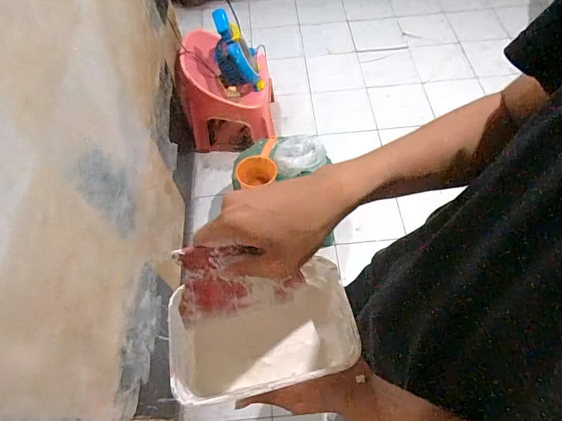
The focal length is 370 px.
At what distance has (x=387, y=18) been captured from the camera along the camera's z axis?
6.604 feet

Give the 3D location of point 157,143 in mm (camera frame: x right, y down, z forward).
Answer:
(-394, -216, 1186)

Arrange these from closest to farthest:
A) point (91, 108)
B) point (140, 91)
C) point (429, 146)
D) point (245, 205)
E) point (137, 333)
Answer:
point (245, 205) < point (429, 146) < point (91, 108) < point (137, 333) < point (140, 91)

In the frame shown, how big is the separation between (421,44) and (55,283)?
202.7 centimetres

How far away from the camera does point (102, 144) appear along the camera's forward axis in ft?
2.702

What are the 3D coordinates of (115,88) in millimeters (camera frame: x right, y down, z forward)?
(-417, -307, 936)

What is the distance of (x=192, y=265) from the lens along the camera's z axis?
0.316m

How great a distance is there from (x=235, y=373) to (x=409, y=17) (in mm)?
2159

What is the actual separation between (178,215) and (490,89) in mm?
1579

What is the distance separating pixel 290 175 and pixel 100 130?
61.8cm

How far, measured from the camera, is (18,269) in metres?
0.559

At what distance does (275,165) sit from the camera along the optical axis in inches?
49.15

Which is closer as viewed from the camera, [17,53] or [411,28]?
[17,53]

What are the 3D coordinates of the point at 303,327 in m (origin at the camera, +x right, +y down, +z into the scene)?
(0.024, 0.121, 0.380)

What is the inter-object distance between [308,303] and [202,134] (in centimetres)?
124.7

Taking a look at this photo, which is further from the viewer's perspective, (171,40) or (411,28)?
(411,28)

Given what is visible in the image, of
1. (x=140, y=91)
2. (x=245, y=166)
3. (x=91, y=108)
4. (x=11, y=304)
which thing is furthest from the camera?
(x=245, y=166)

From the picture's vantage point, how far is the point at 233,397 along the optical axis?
0.311 meters

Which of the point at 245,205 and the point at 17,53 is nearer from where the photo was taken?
the point at 245,205

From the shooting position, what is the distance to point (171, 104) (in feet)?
4.482

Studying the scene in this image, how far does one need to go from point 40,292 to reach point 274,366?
44.7 cm

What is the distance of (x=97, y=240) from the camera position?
76.6 cm

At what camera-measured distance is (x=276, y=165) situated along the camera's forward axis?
1.247 meters
